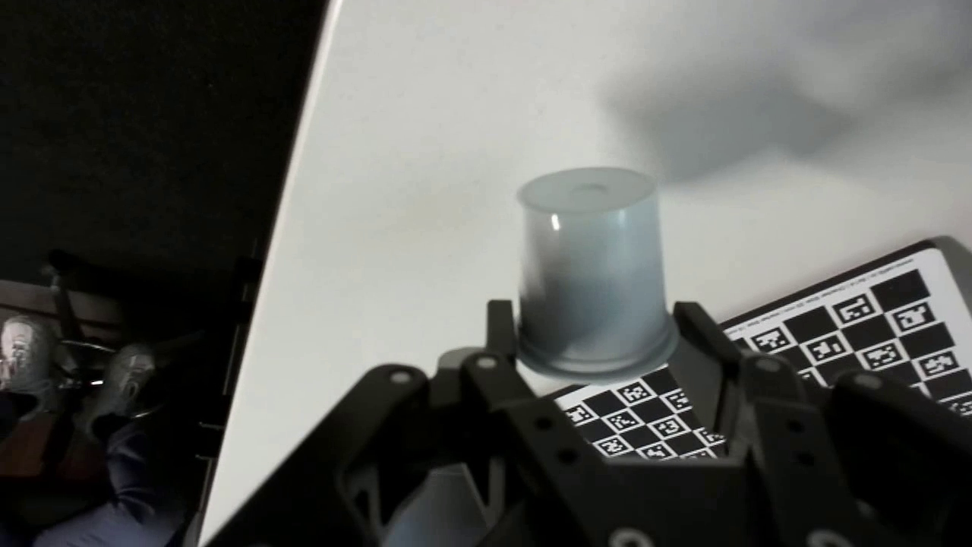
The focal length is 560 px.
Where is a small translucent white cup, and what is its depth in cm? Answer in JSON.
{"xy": [593, 265], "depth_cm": 13.8}
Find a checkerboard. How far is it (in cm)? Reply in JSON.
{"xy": [828, 343], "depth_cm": 28.8}
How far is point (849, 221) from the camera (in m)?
0.23
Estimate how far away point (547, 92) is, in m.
0.17
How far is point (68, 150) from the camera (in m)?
1.24
